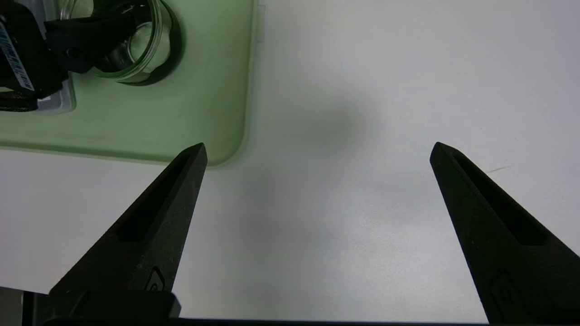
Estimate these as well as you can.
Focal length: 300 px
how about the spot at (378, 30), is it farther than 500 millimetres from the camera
no
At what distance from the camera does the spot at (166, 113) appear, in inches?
10 inches
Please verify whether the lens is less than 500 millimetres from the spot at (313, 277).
yes
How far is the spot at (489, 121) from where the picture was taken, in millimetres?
224 millimetres
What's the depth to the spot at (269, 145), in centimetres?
25 centimetres
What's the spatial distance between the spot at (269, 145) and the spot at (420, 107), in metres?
0.12 metres
